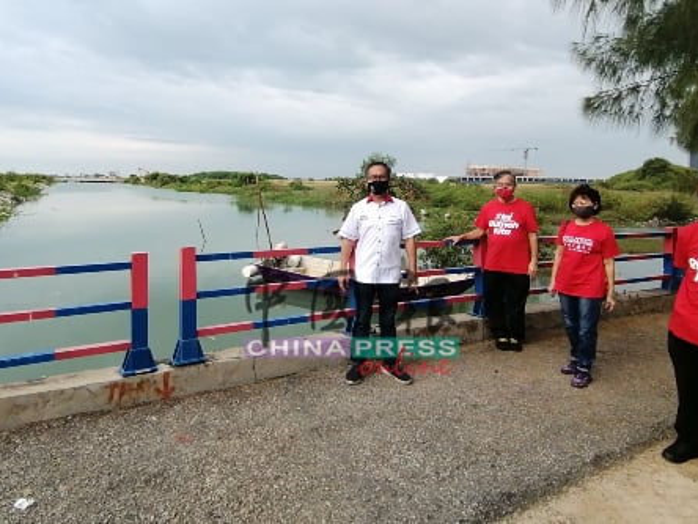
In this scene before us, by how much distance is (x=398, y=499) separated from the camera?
257 cm

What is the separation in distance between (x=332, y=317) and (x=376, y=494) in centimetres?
189

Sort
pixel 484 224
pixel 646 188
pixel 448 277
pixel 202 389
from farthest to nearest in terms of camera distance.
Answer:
pixel 646 188 → pixel 448 277 → pixel 484 224 → pixel 202 389

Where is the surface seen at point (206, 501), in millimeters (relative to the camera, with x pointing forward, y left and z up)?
(2485, 633, -1061)

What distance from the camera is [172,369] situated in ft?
11.8

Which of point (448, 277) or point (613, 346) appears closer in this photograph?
point (613, 346)

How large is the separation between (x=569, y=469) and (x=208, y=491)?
1.78 meters

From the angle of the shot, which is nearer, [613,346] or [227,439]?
[227,439]

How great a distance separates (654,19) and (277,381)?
691 cm

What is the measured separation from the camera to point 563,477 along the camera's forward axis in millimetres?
2829

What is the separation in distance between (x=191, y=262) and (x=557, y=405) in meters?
2.53

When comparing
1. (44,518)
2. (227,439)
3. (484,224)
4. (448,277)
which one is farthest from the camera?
(448,277)

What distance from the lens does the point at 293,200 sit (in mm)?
56686

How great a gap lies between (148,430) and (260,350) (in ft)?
3.41

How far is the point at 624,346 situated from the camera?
5.10 metres

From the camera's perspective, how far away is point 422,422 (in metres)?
3.36

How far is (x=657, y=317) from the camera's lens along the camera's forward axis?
630cm

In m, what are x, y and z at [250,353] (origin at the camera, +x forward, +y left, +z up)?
(3.93, 0.69, -0.64)

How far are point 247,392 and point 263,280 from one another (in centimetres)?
834

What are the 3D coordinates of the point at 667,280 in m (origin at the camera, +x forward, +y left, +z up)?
(6.70, -3.64, -0.22)

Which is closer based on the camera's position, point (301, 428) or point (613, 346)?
point (301, 428)

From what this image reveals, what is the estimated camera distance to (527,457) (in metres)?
3.00

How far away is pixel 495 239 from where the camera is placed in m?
4.48
